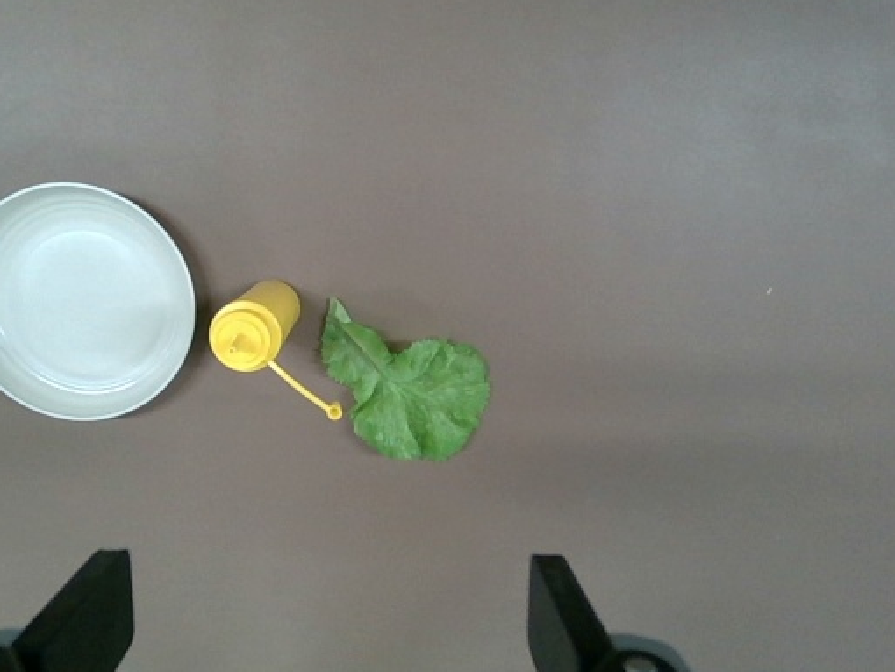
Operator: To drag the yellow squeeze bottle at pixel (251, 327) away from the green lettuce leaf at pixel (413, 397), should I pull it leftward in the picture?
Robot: yes
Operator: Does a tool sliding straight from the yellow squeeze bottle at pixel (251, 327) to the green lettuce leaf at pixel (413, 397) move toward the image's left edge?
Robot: no
